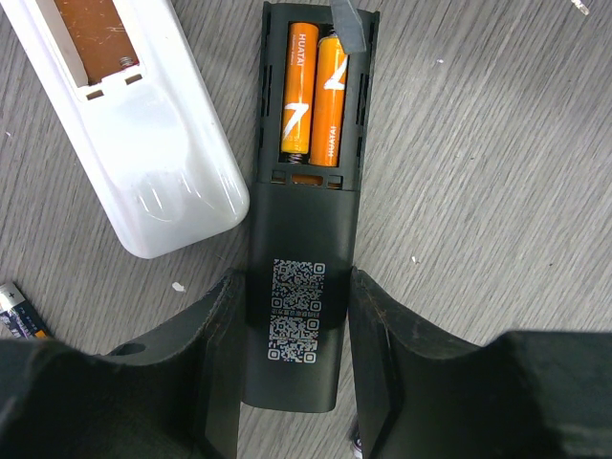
Which is the more distant of the point at (49, 16) and the point at (476, 96)?
Answer:
the point at (476, 96)
Which is the more distant of the point at (193, 76) and the point at (2, 212)?
Answer:
the point at (2, 212)
How far off is the point at (41, 174) from whoever took this picture?
Answer:
14.1 cm
Along the viewing direction, how far away is the point at (282, 224)?
Answer:
13.3 cm
From where this photo was taken, how far away is the point at (101, 186)?
Answer:
12.5 cm
Any idea how far the point at (2, 212) is from the point at (282, 224)?
Answer:
10.9 cm
The point at (193, 76) is how far from the point at (49, 16)?
Answer:
4.6 cm
